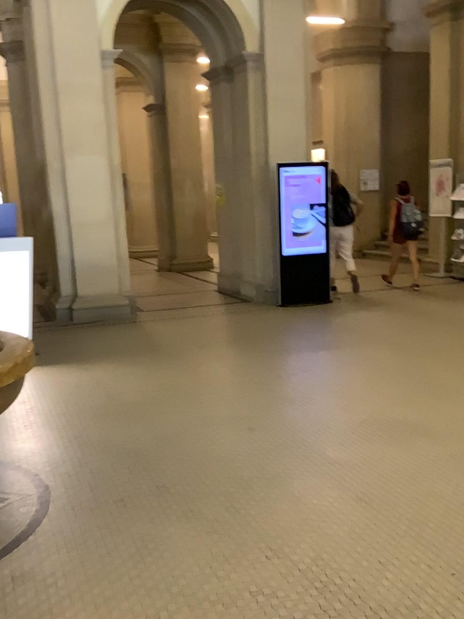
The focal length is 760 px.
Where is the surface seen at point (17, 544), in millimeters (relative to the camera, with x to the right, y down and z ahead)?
(-936, 1025, 3280)

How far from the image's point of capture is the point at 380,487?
3707mm

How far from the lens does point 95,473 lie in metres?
4.07

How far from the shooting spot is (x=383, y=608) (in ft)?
8.56

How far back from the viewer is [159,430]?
4717mm

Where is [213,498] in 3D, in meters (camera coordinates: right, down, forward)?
(-0.09, 0.92, 3.67)

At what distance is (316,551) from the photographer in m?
3.07

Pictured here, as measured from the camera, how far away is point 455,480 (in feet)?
12.3

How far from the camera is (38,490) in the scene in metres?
3.84

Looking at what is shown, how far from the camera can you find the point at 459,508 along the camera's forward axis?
3416 millimetres

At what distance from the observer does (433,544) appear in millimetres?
3078
